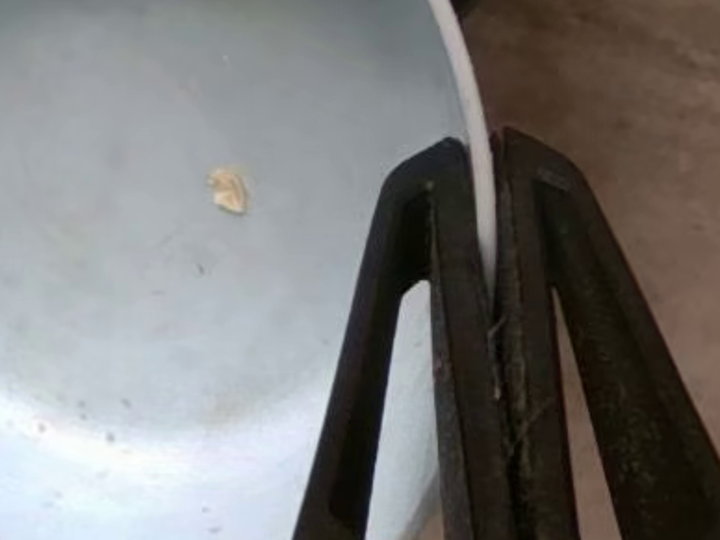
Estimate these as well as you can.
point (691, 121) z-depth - 116 cm
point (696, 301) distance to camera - 102 cm
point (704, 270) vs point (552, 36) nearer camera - point (704, 270)
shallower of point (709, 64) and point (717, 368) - point (717, 368)
